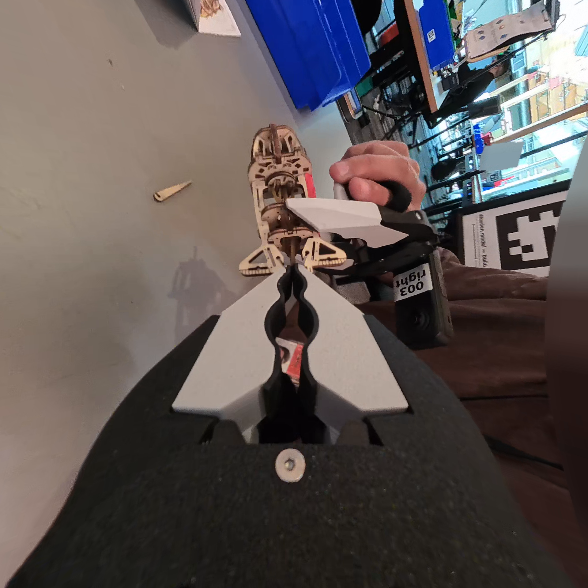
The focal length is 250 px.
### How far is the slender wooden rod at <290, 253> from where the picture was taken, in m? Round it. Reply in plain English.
The camera sees the slender wooden rod at <290, 253> at a depth of 0.16 m.

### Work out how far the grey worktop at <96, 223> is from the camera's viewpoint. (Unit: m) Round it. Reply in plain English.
From where the picture was taken, the grey worktop at <96, 223> is about 0.21 m away.

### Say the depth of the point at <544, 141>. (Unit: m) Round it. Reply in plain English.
The camera sees the point at <544, 141> at a depth of 4.24 m.

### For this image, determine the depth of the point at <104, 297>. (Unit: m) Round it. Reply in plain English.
Seen from the camera, the point at <104, 297> lies at a depth of 0.21 m.

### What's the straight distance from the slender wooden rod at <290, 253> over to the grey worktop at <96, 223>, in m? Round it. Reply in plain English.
A string stretched from the slender wooden rod at <290, 253> to the grey worktop at <96, 223> would measure 0.18 m.

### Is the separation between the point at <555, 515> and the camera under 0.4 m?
yes

